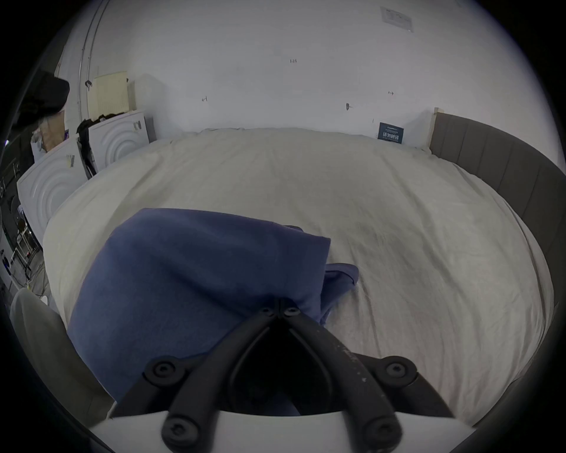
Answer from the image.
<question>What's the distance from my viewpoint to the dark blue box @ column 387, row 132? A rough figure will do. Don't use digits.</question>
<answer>eighty-two centimetres</answer>
